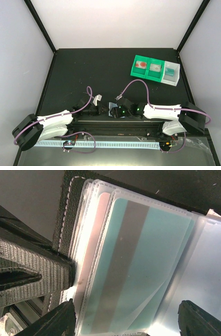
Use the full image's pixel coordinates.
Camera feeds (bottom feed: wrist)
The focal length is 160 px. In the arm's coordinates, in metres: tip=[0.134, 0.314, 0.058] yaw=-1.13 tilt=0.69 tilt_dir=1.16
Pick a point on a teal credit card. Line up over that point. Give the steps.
Teal credit card: at (132, 264)
Spot straight below the gripper: (137, 303)
Offset right in the picture: about 0.003 m
Offset up in the picture: about 0.025 m
Picture right, in the arm's axes = (cos(yaw), sin(yaw)) = (cos(-1.13), sin(-1.13)) = (0.427, -0.904)
Picture up, in the arm's axes = (-sin(yaw), cos(yaw)) = (0.904, 0.427)
Move = offset right * picture right + offset up * picture up = 0.003 * (0.427, -0.904) + 0.025 * (0.904, 0.427) = (0.024, 0.008) m
Goal = tip + move = (0.134, 0.314) + (0.024, 0.008) = (0.158, 0.322) m
Distance to move = sqrt(0.024^2 + 0.008^2) = 0.025 m
Lined up already (within 0.02 m)? 0.025 >= 0.02, so no
